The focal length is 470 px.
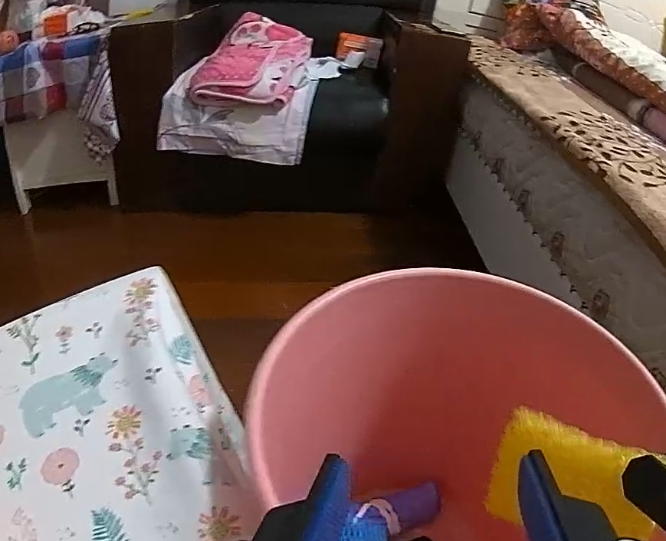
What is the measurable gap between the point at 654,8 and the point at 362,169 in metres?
1.45

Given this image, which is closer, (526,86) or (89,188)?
(526,86)

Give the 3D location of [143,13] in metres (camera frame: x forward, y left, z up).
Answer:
(1.208, 0.611, 0.789)

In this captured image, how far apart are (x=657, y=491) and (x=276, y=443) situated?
15.7 centimetres

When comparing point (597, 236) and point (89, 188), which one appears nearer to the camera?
point (597, 236)

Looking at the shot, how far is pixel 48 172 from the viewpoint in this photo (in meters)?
1.27

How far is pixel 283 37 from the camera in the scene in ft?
4.11

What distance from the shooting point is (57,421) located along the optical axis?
0.729ft

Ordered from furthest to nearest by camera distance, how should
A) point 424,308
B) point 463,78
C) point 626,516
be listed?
1. point 463,78
2. point 424,308
3. point 626,516

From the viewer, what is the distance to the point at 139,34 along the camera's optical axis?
3.280ft

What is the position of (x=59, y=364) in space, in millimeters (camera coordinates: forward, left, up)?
(250, 170, -48)

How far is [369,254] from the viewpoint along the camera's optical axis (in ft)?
3.93

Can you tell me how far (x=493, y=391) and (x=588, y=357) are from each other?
0.248 feet

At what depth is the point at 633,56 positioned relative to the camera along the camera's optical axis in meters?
0.86

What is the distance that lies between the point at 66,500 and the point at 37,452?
36 millimetres

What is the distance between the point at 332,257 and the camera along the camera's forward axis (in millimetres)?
1177

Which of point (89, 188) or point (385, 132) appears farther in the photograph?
point (89, 188)

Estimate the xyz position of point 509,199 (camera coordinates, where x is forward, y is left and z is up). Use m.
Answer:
(0.908, -0.350, 0.152)

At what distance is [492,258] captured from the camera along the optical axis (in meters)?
0.98

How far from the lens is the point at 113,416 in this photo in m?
0.23

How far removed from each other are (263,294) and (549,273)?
619 millimetres

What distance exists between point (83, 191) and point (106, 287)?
1349 millimetres

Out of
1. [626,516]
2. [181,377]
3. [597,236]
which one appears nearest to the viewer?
[626,516]
